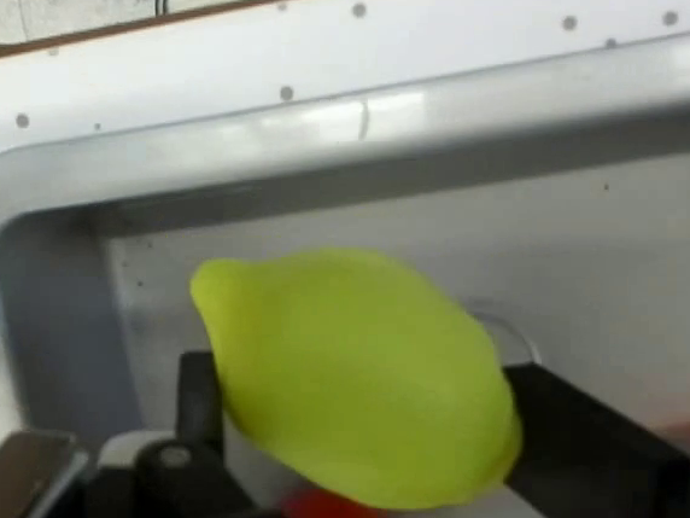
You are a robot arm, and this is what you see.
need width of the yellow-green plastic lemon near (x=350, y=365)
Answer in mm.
47 mm
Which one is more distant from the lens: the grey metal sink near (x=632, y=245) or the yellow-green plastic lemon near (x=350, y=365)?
the grey metal sink
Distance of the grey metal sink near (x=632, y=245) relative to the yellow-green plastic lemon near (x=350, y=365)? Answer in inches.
5.6 in
